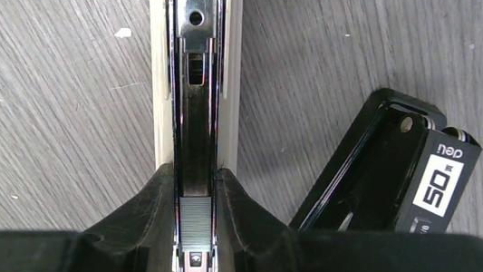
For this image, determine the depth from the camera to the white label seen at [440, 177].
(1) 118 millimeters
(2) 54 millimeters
1
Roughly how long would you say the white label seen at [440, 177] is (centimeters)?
1.9 centimeters
